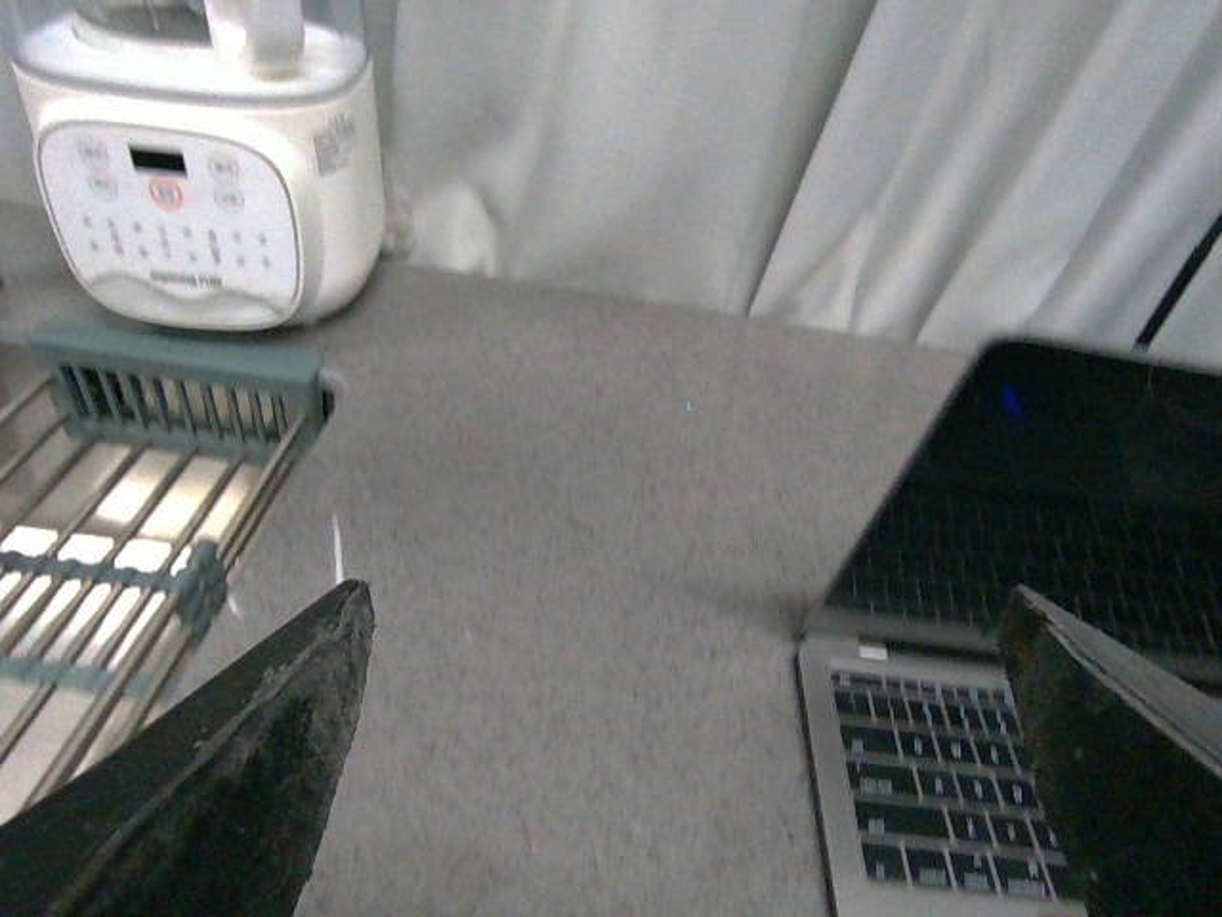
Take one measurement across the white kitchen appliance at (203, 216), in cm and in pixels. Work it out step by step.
Real span ≈ 17.8 cm
Edge pixels: (191, 40), (212, 329)
Apparent span = √((212 − 191)² + (329 − 40)²) = 290 px
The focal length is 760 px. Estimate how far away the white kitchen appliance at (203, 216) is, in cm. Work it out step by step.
Distance from the camera = focal length × real span / apparent span = 760 × 17.8 / 290 = 46.6 cm
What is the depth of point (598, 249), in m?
0.649
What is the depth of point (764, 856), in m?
0.317
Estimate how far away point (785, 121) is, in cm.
57.3
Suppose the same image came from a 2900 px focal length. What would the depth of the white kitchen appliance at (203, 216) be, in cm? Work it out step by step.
Distance from the camera = focal length × real span / apparent span = 2900 × 17.8 / 290 = 178.0 cm
